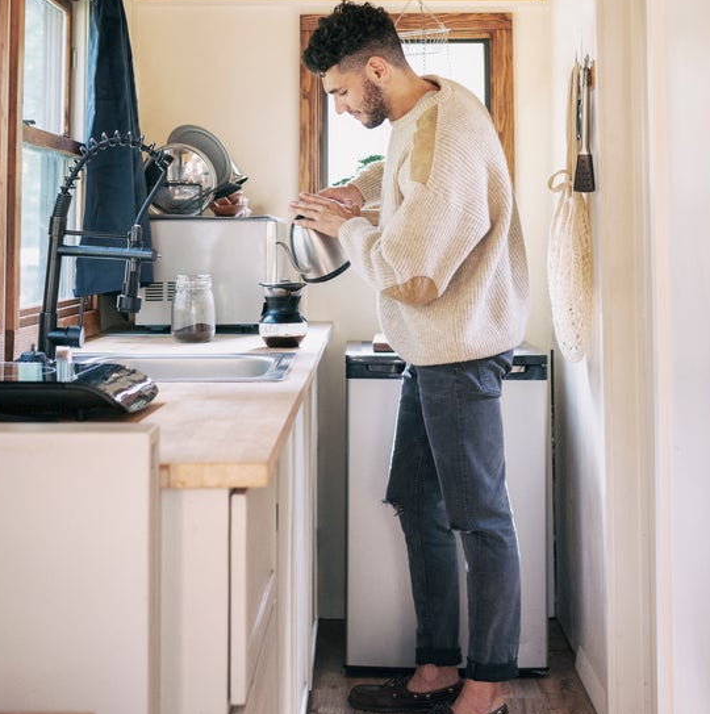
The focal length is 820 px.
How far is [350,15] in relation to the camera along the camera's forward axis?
1.92 m

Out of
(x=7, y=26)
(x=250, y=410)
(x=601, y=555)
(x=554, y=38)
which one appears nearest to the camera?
(x=250, y=410)

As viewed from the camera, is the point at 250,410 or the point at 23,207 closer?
the point at 250,410

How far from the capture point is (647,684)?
2253 millimetres

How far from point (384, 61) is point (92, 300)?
4.25ft

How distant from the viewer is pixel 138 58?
9.72 feet

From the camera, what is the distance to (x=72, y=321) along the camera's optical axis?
98.3 inches

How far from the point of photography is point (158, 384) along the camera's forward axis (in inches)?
63.8

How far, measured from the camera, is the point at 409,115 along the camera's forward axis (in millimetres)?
1947

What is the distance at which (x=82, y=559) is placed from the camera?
0.97m

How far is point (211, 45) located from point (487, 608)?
7.13ft

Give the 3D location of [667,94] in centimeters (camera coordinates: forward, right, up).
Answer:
(170, 66, 55)

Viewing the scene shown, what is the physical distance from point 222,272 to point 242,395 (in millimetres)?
1244

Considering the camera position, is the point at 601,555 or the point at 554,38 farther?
the point at 554,38

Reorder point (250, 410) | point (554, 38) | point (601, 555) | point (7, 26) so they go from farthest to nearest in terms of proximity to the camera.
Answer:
1. point (554, 38)
2. point (601, 555)
3. point (7, 26)
4. point (250, 410)

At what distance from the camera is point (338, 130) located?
3.05m

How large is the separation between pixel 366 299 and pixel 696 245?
166 cm

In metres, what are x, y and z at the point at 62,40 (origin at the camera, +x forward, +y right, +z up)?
(2.53, -0.92, 1.00)

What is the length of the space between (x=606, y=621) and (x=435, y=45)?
2049 mm

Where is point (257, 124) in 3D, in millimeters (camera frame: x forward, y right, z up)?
(3014, -364, 864)

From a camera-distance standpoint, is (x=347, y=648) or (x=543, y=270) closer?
(x=347, y=648)

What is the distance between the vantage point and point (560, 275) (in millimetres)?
2368

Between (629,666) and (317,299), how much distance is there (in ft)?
5.16
